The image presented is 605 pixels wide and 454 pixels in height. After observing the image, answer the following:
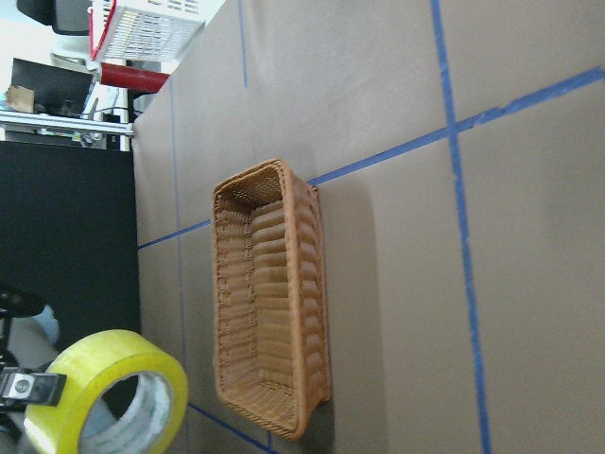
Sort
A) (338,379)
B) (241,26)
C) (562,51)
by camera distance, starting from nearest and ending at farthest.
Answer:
(562,51)
(338,379)
(241,26)

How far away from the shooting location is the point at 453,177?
0.409 m

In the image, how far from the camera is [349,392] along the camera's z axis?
21.22 inches

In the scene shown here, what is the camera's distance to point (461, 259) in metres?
0.402

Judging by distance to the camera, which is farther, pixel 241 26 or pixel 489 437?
pixel 241 26

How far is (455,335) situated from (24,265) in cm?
126.8

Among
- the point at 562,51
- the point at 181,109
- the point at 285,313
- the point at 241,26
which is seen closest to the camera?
the point at 562,51

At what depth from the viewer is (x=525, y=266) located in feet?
1.159

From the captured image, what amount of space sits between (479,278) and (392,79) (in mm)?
229

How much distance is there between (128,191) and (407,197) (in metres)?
1.200

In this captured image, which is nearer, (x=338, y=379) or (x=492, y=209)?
(x=492, y=209)

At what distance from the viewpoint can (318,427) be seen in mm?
593

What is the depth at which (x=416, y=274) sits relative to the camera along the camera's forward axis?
448 millimetres

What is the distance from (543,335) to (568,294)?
0.039 meters

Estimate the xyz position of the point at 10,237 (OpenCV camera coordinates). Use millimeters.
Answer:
(-835, 35, 1243)

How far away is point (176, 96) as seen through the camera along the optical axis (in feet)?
3.541

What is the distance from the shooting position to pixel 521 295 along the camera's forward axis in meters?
0.356

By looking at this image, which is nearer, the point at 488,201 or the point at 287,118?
the point at 488,201

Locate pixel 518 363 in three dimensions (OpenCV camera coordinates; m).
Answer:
(0.176, 0.113, 0.359)

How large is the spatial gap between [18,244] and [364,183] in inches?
45.74

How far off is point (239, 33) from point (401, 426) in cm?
67.5

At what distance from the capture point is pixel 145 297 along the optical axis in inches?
52.57

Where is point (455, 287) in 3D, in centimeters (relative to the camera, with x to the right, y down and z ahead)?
(14.2, 5.7, 40.9)
